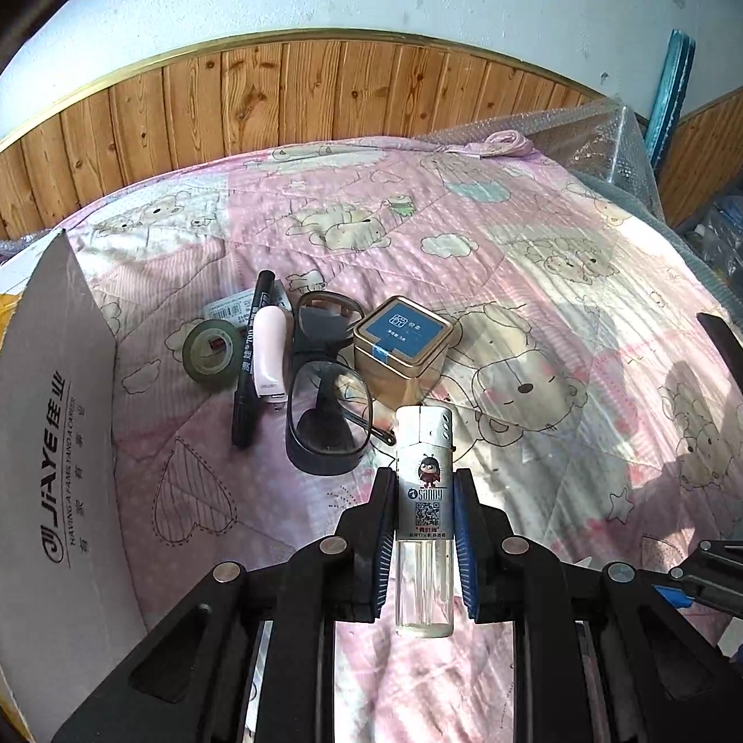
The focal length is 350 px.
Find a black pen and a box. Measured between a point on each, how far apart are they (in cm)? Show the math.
Black pen: pixel (246, 400), depth ≈ 20.3 cm
Box: pixel (402, 342), depth ≈ 20.3 cm
Difference across the image ≈ 10.5 cm
Depth difference = 20.3 - 20.3 = 0.0 cm
Total distance = sqrt(difference across the image^2 + depth difference^2) = sqrt(10.5^2 + 0.0^2) = 10.5 cm
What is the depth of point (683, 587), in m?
0.115
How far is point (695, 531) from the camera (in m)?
0.207
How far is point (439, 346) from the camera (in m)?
0.209
